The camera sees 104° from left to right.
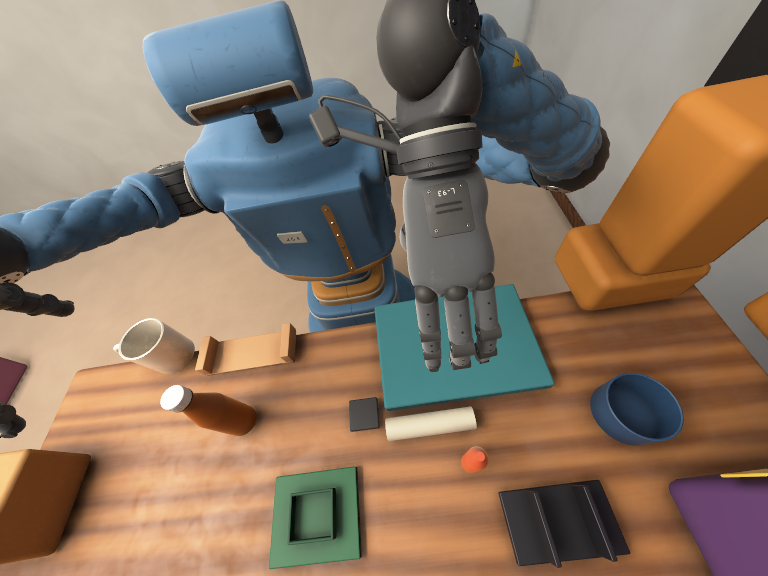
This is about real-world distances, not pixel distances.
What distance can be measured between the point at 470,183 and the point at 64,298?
2.795 m

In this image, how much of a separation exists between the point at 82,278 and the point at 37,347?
49.9cm

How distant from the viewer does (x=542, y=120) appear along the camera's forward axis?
0.268m

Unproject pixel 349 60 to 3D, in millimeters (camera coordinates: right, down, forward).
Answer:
(-215, -1419, 1891)

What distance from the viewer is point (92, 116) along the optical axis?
1.998 m

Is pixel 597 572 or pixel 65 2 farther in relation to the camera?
pixel 65 2

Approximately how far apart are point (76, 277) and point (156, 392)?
2247mm

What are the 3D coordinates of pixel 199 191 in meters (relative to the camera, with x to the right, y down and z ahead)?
(-0.374, -0.195, 0.614)

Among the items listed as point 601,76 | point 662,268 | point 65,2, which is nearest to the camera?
point 662,268

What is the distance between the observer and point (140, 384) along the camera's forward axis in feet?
2.027

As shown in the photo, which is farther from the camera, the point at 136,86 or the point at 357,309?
the point at 136,86

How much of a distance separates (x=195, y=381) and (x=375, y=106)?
214.0 centimetres

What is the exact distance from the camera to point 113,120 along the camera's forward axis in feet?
6.664

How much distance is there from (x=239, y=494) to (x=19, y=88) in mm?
2839

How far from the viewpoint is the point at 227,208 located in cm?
62.7

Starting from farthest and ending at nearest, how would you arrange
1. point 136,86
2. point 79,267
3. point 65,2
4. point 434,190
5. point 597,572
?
point 79,267 > point 136,86 > point 65,2 > point 597,572 > point 434,190

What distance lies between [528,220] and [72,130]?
3055 millimetres

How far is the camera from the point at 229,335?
1.658 m

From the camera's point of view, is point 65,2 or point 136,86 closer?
point 65,2

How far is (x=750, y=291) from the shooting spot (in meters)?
0.910

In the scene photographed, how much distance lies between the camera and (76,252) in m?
0.502

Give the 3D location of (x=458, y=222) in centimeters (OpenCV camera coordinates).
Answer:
(5.6, -4.9, 22.7)

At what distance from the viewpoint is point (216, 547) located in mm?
453
